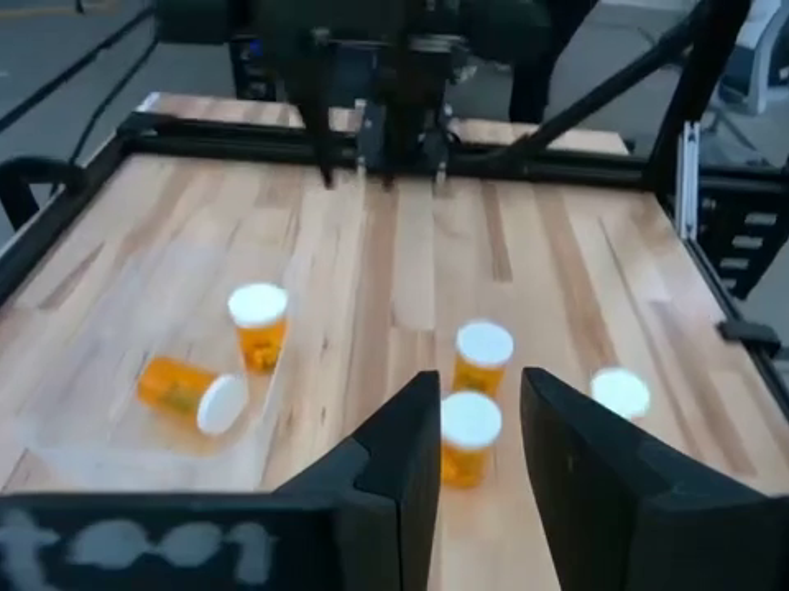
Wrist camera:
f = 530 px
**Tool tip moves 100 mm along its heading. Still short of the white cap at pixel (x=472, y=419) afterwards? Format: JSON**
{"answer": true}

